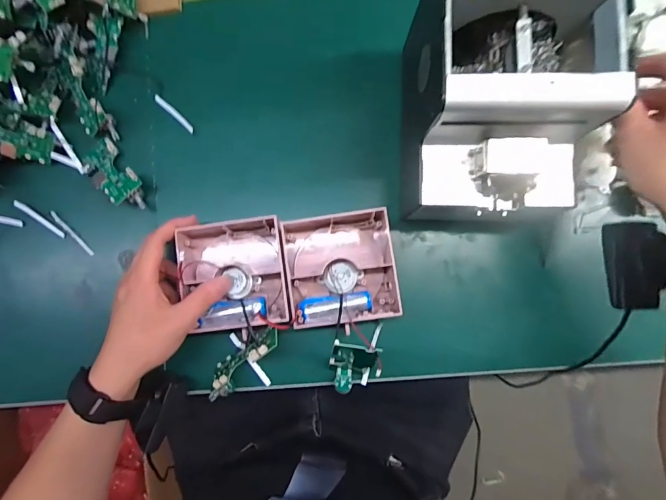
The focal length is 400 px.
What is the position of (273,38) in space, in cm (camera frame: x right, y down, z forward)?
(-7.9, -27.6, 51.2)

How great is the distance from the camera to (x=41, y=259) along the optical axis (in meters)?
0.790

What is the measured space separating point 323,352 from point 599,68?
0.321 m

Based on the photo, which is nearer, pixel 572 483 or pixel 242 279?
pixel 242 279

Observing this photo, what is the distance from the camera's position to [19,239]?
2.279 feet

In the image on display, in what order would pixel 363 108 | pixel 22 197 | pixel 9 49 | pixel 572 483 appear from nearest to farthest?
pixel 9 49 → pixel 22 197 → pixel 363 108 → pixel 572 483

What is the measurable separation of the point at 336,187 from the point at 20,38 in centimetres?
42.4

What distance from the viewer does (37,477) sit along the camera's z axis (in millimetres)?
320

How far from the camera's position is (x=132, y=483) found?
0.938m

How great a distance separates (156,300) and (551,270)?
15.95 inches

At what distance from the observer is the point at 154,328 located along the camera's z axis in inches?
13.19

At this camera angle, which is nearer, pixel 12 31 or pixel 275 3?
pixel 12 31

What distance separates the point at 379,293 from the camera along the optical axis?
0.405 meters

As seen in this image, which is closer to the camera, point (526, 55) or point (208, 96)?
point (526, 55)

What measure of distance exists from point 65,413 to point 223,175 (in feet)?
1.065

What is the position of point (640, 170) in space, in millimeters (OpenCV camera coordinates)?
(219, -58, 313)

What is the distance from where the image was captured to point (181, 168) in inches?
18.36

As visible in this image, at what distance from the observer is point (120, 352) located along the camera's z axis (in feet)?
1.081

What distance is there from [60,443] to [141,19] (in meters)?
0.441

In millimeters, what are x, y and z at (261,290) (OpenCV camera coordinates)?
(-74, 41, 401)

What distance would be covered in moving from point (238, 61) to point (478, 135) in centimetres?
31.7

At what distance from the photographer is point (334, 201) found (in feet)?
2.046

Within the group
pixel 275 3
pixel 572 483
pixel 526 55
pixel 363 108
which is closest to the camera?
pixel 526 55
